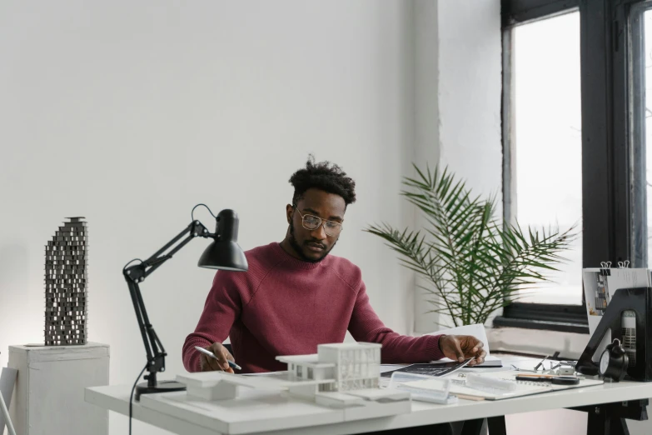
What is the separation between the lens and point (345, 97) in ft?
14.1

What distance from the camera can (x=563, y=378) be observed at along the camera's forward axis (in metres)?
2.09

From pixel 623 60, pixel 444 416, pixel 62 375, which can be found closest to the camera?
pixel 444 416

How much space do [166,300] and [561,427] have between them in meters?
2.05

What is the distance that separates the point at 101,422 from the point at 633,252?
8.61 feet

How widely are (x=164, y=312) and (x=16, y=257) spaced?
73 centimetres

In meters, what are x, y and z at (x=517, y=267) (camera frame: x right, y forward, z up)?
(0.98, 3.92, -0.25)

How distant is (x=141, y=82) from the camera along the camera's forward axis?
362cm

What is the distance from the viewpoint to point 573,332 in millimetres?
3926

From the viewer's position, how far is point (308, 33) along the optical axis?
4.17 metres

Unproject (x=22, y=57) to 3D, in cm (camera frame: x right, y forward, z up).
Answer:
(-131, 331, 69)

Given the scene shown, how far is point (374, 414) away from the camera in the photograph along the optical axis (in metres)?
1.57

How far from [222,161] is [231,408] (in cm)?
238

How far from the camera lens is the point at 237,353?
8.63 ft

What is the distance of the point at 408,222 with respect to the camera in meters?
4.47

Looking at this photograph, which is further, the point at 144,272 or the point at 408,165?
the point at 408,165

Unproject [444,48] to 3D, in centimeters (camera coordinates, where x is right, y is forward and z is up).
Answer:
(68, 439, 97)

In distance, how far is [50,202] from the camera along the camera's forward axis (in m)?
3.35

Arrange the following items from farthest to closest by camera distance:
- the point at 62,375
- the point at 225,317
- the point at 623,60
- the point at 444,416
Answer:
the point at 623,60 > the point at 62,375 > the point at 225,317 > the point at 444,416

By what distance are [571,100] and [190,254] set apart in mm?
2212

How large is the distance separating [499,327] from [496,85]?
1415mm

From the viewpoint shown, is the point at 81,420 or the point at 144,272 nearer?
the point at 144,272

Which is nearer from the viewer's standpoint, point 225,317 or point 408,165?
point 225,317
